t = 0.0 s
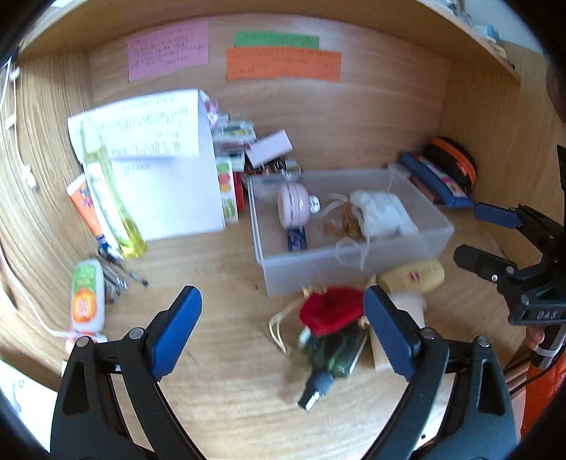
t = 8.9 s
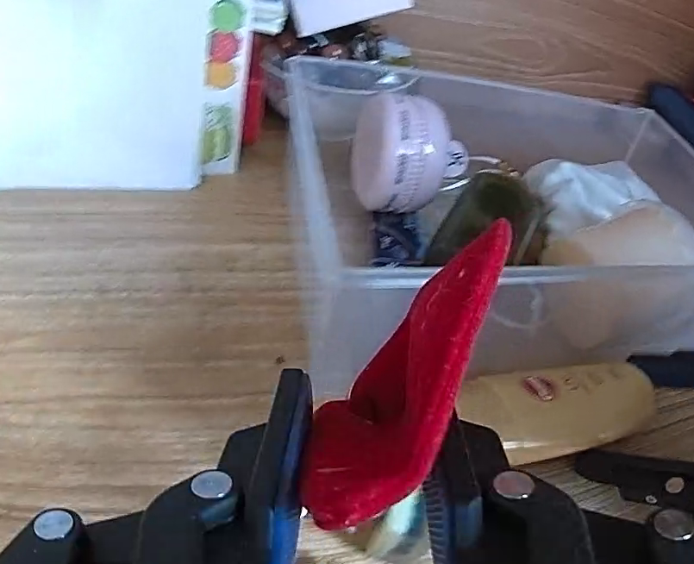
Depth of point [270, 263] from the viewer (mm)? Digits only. 255
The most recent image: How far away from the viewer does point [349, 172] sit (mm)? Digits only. 310
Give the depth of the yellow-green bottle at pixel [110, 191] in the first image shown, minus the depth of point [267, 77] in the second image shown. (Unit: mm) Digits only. -93
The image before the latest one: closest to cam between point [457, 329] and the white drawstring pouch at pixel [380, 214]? point [457, 329]
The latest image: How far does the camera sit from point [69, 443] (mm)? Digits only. 172
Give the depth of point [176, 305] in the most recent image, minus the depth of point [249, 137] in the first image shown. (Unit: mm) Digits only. -41
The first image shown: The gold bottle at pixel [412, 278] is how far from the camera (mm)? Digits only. 228
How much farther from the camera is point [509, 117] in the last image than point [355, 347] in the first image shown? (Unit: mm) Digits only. 131
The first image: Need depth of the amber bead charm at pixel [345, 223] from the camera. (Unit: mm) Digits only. 328
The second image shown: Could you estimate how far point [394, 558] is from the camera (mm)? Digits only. 163
